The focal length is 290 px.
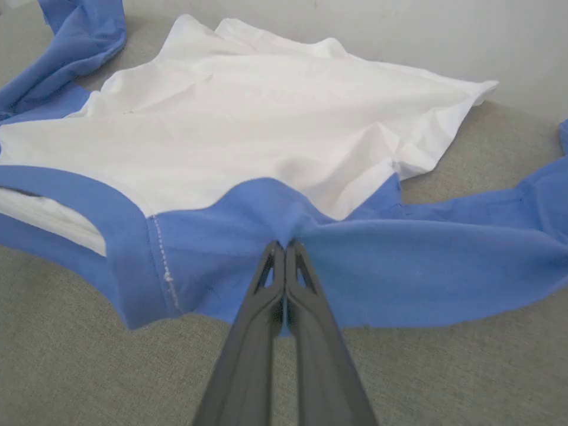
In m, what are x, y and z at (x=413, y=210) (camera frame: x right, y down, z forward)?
(0.099, -0.002, 0.224)

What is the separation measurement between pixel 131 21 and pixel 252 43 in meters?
0.211

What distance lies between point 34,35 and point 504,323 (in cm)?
65.8

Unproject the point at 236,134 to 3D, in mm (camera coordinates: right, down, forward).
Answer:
(-42, -70, 259)

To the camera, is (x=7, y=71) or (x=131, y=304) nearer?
(x=131, y=304)

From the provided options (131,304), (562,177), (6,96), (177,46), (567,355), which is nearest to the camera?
(131,304)

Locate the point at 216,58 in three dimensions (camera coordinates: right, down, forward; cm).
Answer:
(-7.3, -16.8, 31.7)

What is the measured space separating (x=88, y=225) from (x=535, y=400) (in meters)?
0.267

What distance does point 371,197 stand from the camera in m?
0.225

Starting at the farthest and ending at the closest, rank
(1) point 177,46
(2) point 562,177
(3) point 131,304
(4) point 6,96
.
(1) point 177,46
(4) point 6,96
(2) point 562,177
(3) point 131,304

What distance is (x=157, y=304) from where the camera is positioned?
0.419ft

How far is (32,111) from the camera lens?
0.281 m

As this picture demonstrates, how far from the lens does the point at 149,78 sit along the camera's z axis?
1.005ft

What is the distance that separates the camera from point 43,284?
8.45 inches

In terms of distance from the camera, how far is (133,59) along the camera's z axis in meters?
0.358

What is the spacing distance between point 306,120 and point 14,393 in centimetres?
29.8

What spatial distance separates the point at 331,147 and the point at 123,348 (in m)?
0.218

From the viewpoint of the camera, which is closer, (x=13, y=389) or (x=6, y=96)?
(x=13, y=389)

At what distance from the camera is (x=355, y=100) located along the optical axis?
27.9cm

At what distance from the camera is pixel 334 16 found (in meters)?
0.451

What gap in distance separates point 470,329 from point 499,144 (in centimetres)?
18.9

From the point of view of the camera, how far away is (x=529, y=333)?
184mm

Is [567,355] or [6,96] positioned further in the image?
[6,96]
